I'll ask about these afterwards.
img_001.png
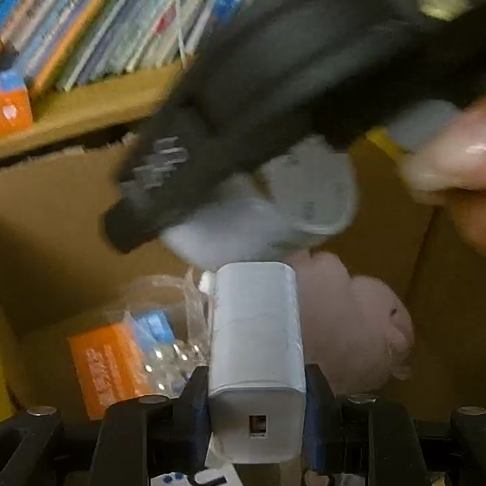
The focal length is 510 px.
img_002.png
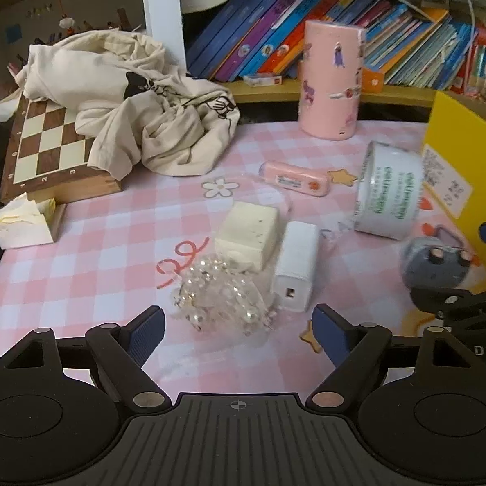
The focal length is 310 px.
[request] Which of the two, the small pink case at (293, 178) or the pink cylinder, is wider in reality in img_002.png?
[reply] The pink cylinder.
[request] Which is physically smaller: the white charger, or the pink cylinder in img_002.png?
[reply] The white charger.
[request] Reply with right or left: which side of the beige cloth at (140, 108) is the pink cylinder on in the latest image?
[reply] Right.
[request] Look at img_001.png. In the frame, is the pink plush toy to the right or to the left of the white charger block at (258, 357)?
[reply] Right.
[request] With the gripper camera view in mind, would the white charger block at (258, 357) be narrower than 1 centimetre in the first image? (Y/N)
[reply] N.
